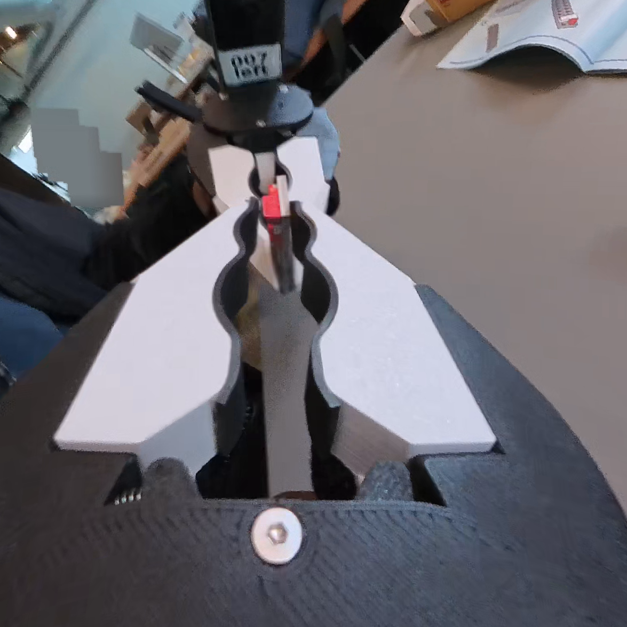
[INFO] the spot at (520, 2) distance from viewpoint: 14.7 inches
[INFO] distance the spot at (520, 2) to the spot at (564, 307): 13.2 inches
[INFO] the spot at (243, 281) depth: 4.2 inches
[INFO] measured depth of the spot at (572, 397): 7.8 inches
